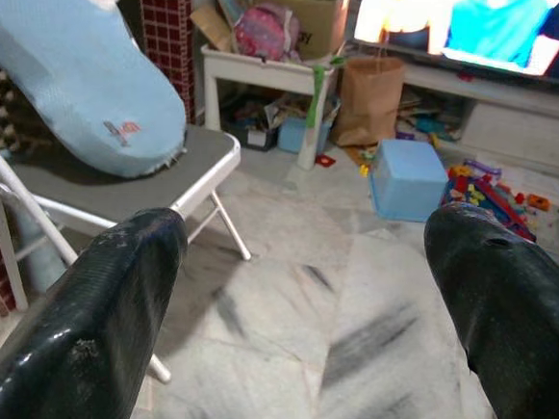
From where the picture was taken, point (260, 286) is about 44 in away.
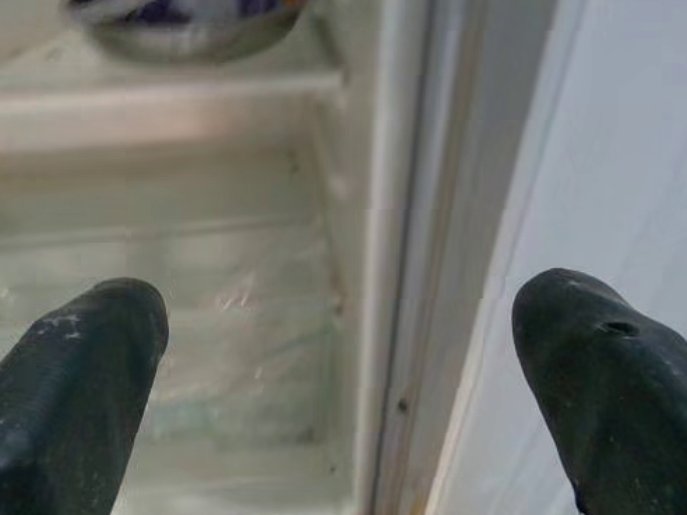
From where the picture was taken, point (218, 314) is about 18 in away.
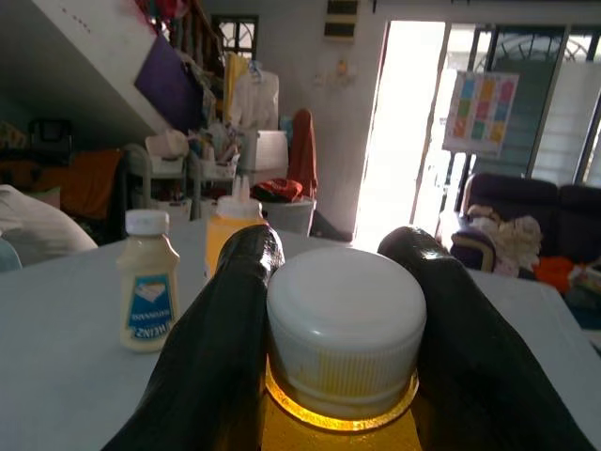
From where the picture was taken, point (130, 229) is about 14 in away.
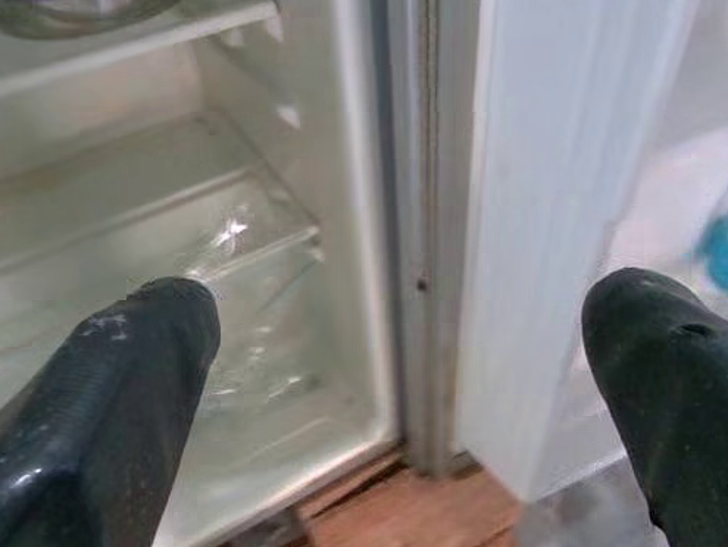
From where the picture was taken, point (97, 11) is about 14 in away.
